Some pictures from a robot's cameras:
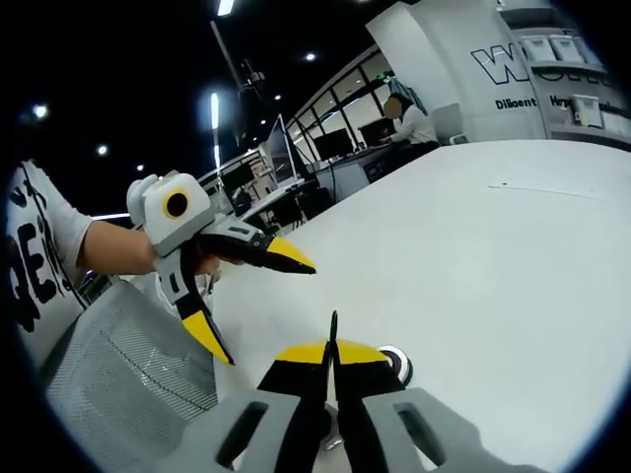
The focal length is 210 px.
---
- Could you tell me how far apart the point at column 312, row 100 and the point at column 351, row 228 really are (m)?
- 4.61 m.
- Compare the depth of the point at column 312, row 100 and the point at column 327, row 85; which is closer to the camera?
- The point at column 327, row 85.
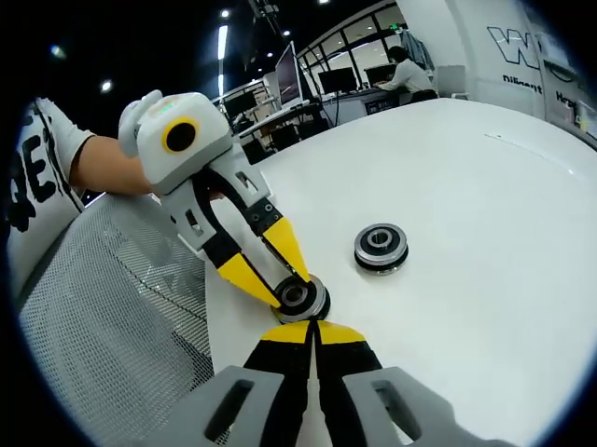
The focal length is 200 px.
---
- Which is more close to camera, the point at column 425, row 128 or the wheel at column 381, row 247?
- The wheel at column 381, row 247.
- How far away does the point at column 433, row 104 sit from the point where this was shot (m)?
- 0.57 m.
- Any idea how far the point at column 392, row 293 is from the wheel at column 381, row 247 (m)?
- 0.03 m.
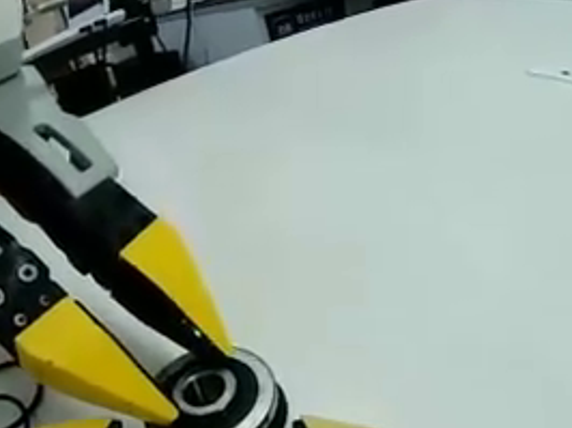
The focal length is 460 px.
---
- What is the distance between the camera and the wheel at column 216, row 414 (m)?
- 0.12 m.
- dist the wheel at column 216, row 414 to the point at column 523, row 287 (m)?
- 0.13 m.
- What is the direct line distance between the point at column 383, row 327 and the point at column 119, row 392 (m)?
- 0.10 m.
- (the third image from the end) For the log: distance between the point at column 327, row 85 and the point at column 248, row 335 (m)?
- 4.50 m.
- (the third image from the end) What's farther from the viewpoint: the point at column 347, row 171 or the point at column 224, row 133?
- The point at column 224, row 133.
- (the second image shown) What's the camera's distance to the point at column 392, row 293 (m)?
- 0.12 m.
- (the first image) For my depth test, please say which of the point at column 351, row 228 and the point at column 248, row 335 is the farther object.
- The point at column 351, row 228.
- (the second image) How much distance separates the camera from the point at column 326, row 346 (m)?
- 0.07 m.
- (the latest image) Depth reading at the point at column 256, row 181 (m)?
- 0.29 m.
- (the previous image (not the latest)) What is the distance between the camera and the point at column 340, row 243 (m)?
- 0.18 m.
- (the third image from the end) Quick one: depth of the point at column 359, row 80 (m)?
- 2.87 m.
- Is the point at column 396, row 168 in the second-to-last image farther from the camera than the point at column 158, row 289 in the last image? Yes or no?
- Yes.
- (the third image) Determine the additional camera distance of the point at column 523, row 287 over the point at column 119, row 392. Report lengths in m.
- 0.06 m.
